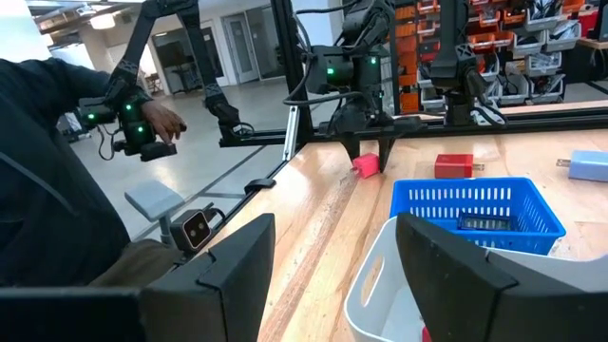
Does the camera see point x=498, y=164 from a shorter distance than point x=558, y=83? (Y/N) Y
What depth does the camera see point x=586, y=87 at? I'd say 286.4cm.
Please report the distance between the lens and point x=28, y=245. It's 48.1cm away.
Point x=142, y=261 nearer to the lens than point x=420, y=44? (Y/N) Y
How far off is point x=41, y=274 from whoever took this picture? Approximately 49.3cm.
